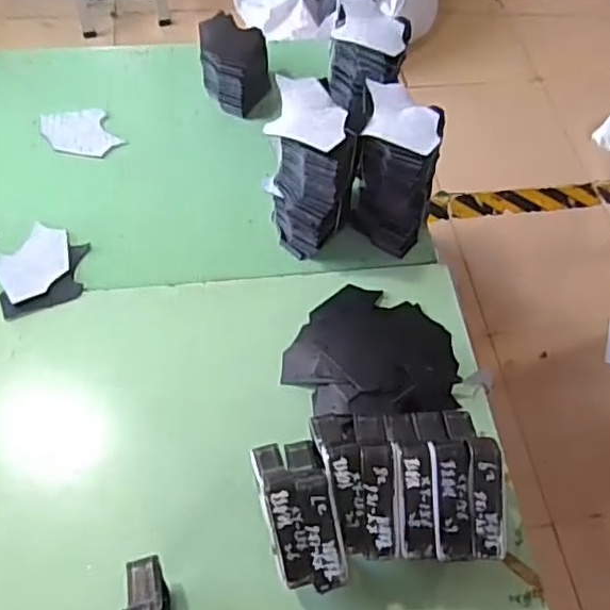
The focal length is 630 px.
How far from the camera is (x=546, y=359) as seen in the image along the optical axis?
1663 millimetres

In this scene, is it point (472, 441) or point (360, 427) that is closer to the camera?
point (472, 441)

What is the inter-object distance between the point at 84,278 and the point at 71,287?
22 millimetres

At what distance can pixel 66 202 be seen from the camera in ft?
3.07

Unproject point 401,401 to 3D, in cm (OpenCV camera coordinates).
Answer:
(11.7, 11.6, 74.9)

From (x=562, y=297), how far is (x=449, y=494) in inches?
48.84

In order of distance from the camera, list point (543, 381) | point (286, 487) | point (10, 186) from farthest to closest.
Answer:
1. point (543, 381)
2. point (10, 186)
3. point (286, 487)

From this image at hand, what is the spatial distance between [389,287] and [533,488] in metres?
0.89

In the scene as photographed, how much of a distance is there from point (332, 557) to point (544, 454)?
109.2 centimetres

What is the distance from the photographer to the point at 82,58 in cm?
112.0

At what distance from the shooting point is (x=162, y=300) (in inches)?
33.50

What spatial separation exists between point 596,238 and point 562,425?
53.6 cm

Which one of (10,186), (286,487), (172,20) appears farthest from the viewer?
(172,20)

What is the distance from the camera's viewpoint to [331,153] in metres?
0.73

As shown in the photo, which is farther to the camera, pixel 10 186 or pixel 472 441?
pixel 10 186

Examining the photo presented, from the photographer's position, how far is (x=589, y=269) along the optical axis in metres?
1.71

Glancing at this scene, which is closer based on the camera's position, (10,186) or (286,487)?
(286,487)

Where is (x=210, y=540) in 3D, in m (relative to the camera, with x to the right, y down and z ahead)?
(-0.103, 0.258, 0.693)

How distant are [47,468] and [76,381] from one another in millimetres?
111

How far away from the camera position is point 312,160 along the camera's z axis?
74.0 centimetres

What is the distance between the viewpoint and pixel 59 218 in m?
0.91

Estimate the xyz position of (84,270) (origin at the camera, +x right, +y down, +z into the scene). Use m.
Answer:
(-0.303, -0.047, 0.875)

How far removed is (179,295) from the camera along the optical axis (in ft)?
2.81
